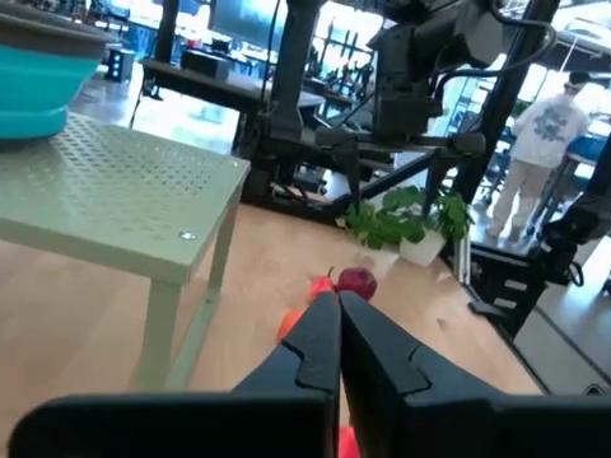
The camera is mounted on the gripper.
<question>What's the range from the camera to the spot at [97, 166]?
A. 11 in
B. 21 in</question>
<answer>A. 11 in</answer>
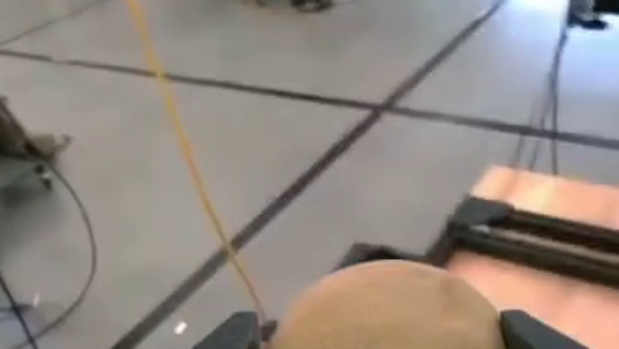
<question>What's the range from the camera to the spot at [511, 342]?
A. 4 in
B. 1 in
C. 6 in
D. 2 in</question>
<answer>A. 4 in</answer>
